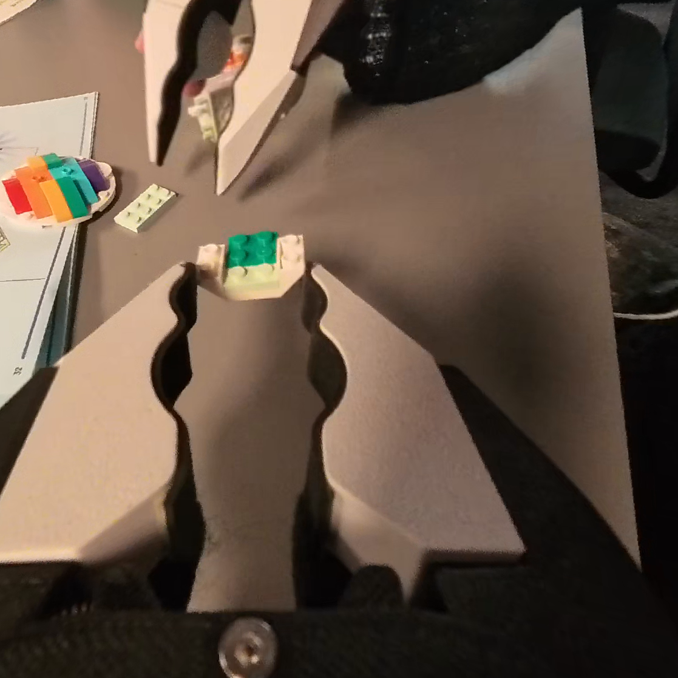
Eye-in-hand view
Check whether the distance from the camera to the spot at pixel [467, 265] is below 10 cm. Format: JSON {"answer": false}
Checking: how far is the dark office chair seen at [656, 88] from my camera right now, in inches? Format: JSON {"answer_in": 36.3}
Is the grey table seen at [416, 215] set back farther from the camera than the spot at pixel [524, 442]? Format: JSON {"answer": true}
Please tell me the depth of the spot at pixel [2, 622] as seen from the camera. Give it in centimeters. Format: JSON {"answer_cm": 5.1}
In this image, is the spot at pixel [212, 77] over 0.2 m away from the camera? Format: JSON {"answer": true}
